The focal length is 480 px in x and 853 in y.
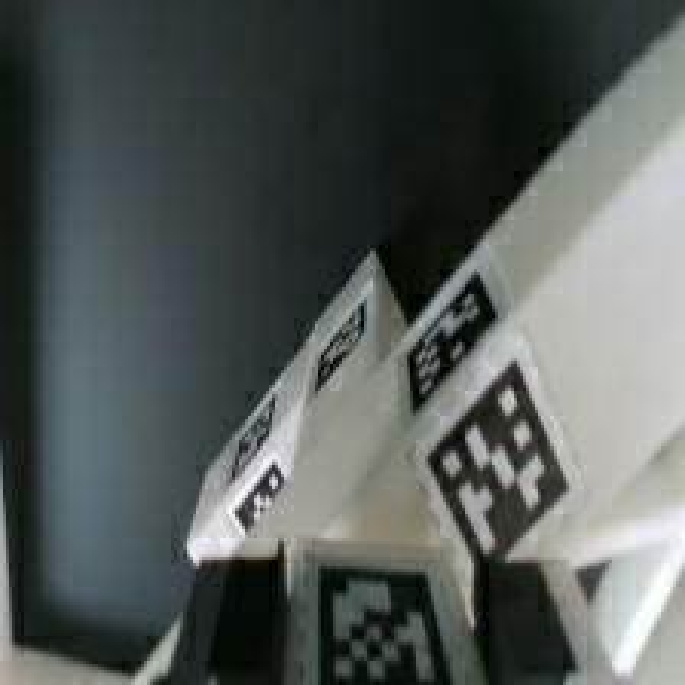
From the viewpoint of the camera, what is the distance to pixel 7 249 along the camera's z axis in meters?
0.194

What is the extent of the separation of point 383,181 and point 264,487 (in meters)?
0.077

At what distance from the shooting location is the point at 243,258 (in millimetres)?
190

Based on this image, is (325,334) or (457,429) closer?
(457,429)

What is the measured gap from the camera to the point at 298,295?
0.631 ft

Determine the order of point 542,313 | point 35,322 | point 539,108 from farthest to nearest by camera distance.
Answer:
point 35,322, point 539,108, point 542,313

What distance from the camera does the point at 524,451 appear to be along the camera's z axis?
95mm

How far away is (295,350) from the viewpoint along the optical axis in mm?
197

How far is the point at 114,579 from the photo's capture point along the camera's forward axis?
223 mm

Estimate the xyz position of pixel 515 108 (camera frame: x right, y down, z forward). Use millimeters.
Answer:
(61, -47, 176)

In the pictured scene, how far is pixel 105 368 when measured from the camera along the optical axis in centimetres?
20.2

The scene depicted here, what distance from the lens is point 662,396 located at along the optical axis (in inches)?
3.62

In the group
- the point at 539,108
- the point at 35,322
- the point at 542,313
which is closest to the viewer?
the point at 542,313

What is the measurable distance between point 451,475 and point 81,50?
0.530 feet

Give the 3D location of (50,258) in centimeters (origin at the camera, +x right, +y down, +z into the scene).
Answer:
(-11.9, -1.8, 19.4)

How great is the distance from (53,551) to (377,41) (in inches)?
7.52

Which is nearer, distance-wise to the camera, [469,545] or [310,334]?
[469,545]

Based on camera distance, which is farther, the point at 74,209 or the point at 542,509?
the point at 74,209

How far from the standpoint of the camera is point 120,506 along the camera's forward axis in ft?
0.705

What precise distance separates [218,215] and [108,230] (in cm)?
4.4

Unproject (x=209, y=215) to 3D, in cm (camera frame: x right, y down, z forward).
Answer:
(-5.4, -2.7, 18.7)

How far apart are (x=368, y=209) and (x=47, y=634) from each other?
191 millimetres
